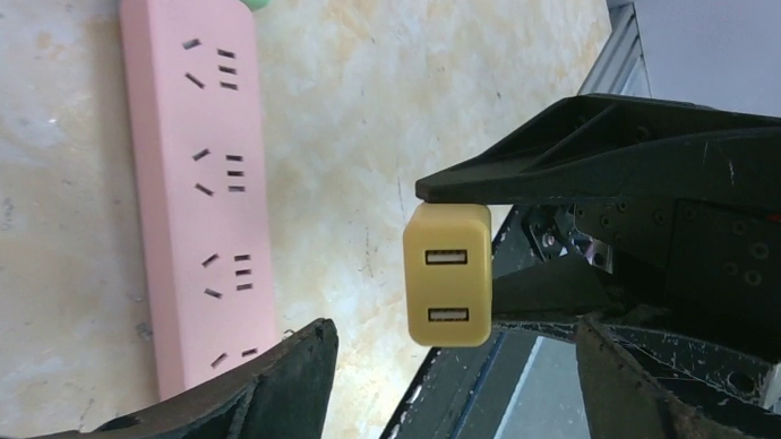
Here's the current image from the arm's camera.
To grab the pink power strip from the side while staying clear of the yellow plug, approach from its left or right side, camera's view?
Left.
Tap the yellow plug on its side farthest from the pink power strip. Does it scoot right or left as the camera sees it?
Left.
Scanning the photo from top to bottom, do you reach the yellow plug before the pink power strip?
No.
